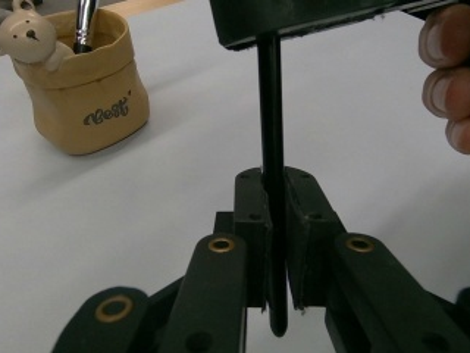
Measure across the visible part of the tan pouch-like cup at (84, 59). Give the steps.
Real size ≈ 7.6 cm
Opposite edges: (30, 93), (128, 32)
Apparent size = √((128 - 30)² + (93 - 32)²) = 115 px
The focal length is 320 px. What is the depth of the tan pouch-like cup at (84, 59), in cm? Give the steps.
Depth = focal length · real size / apparent size = 320 · 7.6 / 115 = 21.1 cm
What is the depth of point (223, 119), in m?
0.274
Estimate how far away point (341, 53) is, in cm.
34.8
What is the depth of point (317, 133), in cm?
26.5
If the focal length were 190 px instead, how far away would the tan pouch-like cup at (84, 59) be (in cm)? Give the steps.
Depth = focal length · real size / apparent size = 190 · 7.6 / 115 = 12.6 cm
